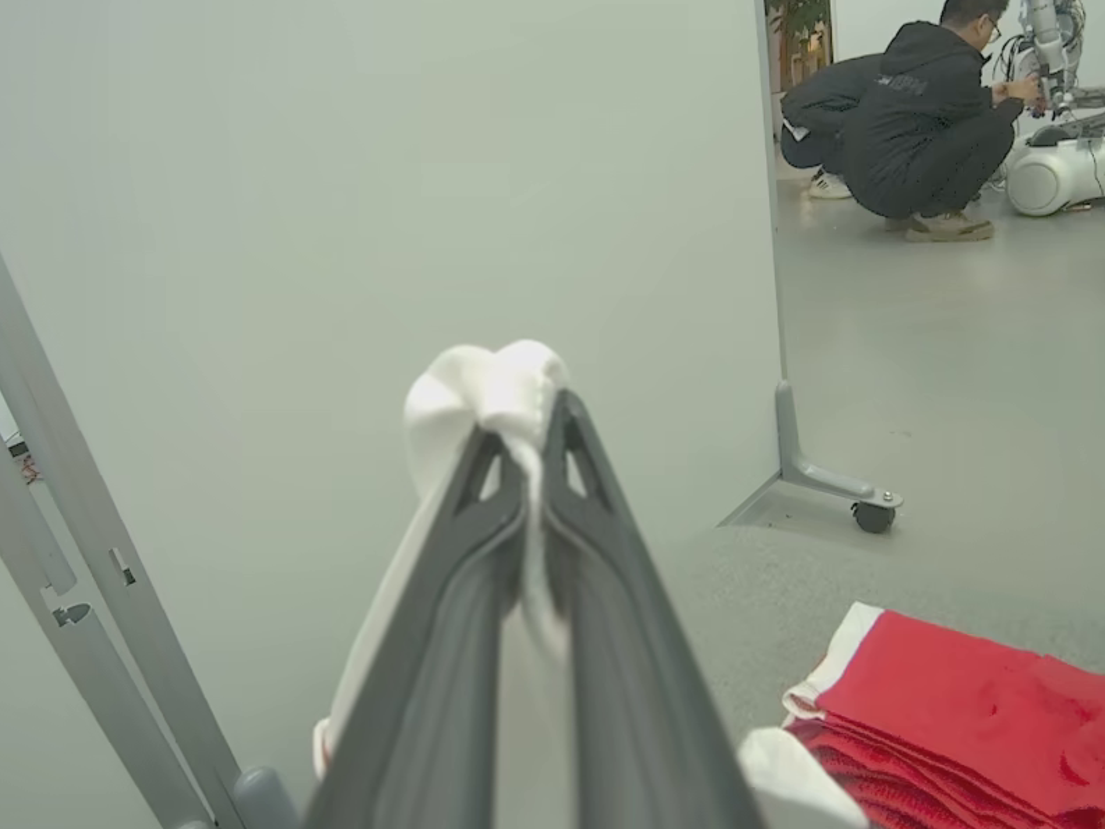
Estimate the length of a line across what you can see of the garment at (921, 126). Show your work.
Real span ≈ 50.7 cm
Endpoints: (869, 92), (991, 173)
Span in pixels = sqrt((991 - 869)^2 + (173 - 92)^2) = 146 px
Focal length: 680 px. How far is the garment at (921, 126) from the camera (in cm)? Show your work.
Distance from the camera = focal length * real span / span in pixels = 680 * 50.7 / 146 = 236.1 cm
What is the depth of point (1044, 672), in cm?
38.6
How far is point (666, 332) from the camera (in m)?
0.951
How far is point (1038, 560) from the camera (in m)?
0.987
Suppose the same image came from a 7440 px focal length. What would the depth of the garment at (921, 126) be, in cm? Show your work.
Distance from the camera = focal length * real span / span in pixels = 7440 * 50.7 / 146 = 2583.6 cm
